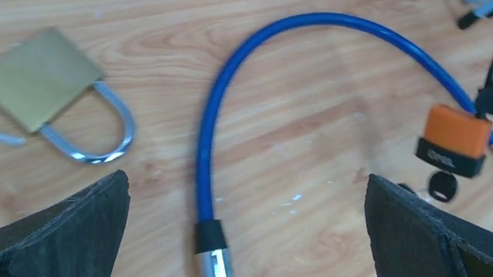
### The length of the brass padlock at (45, 73) is what? (in cm)
Around 10.0 cm, longest side.

### Please work out how wide the brass padlock at (45, 73) is. (in cm)
About 6.4 cm, judging by the image.

### For this image, determine the depth of the brass padlock at (45, 73). (in cm)
It's 27.7 cm away.

